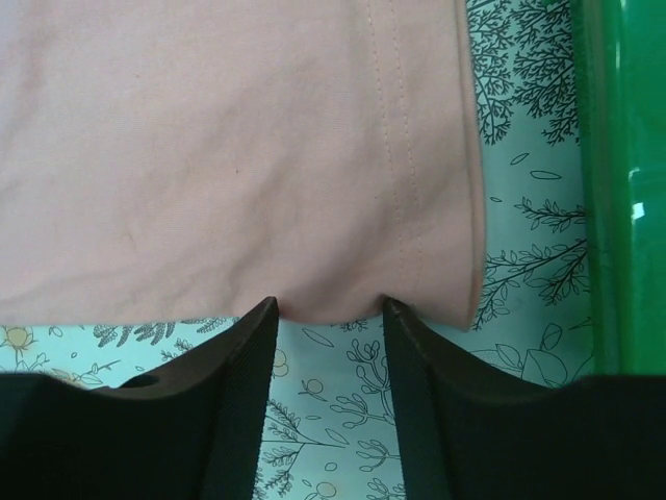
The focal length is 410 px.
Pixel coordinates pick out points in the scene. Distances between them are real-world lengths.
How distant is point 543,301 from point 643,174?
80 millimetres

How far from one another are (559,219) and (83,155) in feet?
0.580

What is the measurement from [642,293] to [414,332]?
1.98 inches

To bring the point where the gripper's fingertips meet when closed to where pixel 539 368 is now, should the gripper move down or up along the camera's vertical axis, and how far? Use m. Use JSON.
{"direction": "down", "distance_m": 0.022}

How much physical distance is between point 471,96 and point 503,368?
0.096m

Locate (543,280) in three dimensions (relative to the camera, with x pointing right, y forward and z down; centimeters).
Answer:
(7.1, 13.7, 0.9)

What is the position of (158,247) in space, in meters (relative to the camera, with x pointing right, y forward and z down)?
(-0.071, 0.166, -0.003)

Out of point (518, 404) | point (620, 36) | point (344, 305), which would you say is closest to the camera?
point (518, 404)

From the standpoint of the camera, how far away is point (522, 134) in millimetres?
126

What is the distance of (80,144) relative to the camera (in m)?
0.160

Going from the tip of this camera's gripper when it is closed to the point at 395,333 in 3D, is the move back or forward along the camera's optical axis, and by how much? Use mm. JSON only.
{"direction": "back", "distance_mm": 25}

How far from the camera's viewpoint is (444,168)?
0.132m

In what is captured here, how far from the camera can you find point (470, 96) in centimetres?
12.5

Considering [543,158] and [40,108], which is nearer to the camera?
[543,158]

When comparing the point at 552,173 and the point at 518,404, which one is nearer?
the point at 518,404

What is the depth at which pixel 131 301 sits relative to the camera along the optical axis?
17.7cm

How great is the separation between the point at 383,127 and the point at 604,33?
7.3cm

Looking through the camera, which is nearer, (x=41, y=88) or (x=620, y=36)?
(x=620, y=36)

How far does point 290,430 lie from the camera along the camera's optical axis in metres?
0.179

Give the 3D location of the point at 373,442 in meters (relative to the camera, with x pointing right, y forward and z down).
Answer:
(0.017, 0.172, 0.079)

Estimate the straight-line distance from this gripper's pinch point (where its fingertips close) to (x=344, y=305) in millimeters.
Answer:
8

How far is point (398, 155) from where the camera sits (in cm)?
13.5

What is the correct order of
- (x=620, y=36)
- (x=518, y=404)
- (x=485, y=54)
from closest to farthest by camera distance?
1. (x=518, y=404)
2. (x=620, y=36)
3. (x=485, y=54)

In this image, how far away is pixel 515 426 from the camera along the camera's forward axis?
0.152ft

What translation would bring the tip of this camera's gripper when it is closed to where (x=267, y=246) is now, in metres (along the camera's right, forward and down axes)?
(-0.023, 0.006, -0.022)

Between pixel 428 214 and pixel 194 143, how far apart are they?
0.088m

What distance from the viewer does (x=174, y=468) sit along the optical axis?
0.061 m
